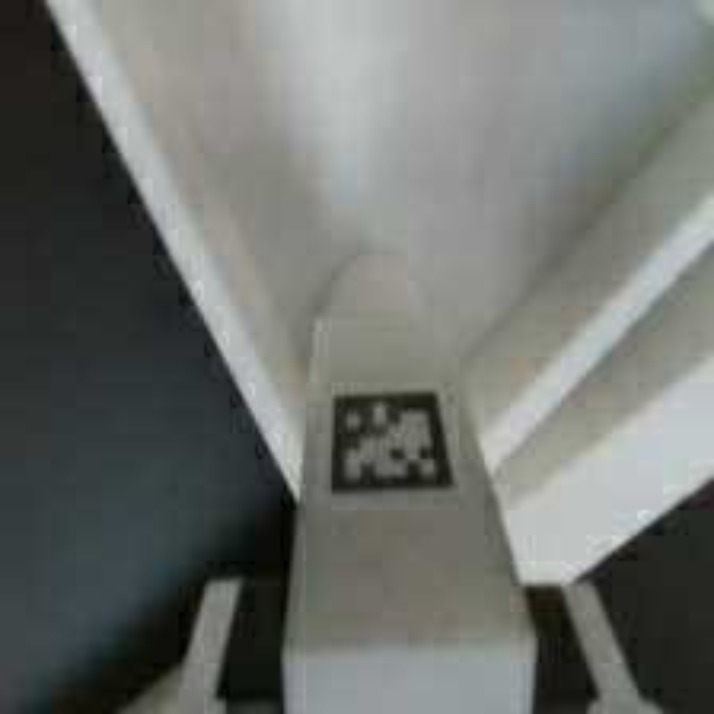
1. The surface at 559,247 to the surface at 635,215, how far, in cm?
2.0 cm
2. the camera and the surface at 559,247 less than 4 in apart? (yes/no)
no
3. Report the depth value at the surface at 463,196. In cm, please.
The depth is 14.2 cm.
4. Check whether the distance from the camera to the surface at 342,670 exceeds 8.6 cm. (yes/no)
no
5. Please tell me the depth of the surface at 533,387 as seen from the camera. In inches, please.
Approximately 5.0 in.
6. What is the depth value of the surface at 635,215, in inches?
5.3 in or so.
